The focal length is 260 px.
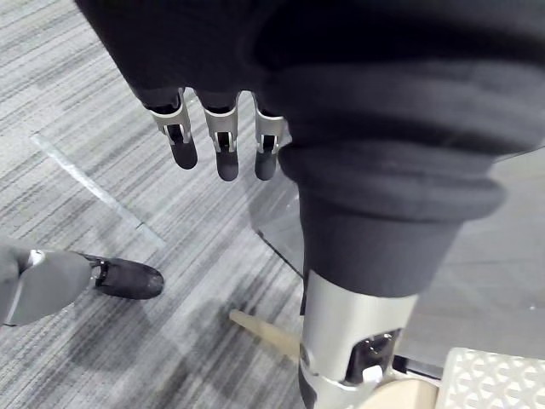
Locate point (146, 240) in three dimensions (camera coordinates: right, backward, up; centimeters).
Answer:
(-27.3, -52.9, -5.9)

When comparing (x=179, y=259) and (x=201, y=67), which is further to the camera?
(x=179, y=259)

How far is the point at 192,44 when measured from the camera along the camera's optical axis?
2.42 inches

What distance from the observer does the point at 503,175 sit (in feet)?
0.75

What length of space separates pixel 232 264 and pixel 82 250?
0.940 ft

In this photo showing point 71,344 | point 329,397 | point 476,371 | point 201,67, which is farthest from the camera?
point 71,344

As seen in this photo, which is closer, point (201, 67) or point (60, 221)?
point (201, 67)

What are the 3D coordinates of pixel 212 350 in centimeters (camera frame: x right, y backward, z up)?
(-14.0, -53.6, -28.9)

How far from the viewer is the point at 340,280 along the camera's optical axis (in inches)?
2.73

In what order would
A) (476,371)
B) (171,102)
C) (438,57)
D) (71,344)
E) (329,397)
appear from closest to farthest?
(438,57)
(329,397)
(171,102)
(476,371)
(71,344)

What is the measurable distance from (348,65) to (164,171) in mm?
596

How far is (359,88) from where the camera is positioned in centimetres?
4.9

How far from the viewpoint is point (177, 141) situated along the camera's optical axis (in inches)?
6.06

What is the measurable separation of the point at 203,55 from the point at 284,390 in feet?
2.24

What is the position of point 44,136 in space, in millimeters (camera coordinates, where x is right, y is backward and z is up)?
(-459, -499, 147)

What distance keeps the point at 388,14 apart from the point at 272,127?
8.7 centimetres

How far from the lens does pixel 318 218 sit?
65mm

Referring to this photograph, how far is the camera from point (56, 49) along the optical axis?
55.1cm

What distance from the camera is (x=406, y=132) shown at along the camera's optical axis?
5.0cm

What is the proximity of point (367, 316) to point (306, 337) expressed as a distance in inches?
1.04

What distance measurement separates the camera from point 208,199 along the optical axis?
23.77 inches

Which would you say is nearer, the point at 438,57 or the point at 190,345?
the point at 438,57

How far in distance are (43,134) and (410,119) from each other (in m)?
0.68
